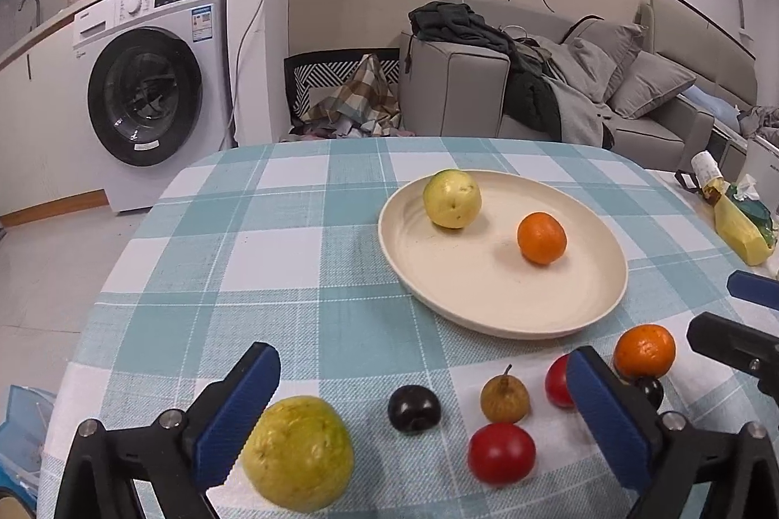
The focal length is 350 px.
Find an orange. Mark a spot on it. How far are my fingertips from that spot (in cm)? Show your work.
Where the fingertips would meet: pixel (421, 337), depth ≈ 13.1 cm
Orange: pixel (542, 235), depth ≈ 24.2 cm
Ahead = object depth - fingertip depth = 24.2 - 13.1 = 11.1 cm
Right of the fingertips ≈ 8.8 cm
Down from the fingertips ≈ -4.4 cm
Total distance = sqrt(ahead^2 + right^2 + down^2) = sqrt(11.1^2 + 8.8^2 + (-4.4)^2) = 14.8 cm
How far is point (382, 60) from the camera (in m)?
1.41
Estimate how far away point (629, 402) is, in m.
0.07
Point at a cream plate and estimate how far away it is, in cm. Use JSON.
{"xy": [473, 275], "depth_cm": 24.6}
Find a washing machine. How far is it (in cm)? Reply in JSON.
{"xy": [150, 100], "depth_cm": 93.7}
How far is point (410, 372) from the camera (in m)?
0.19
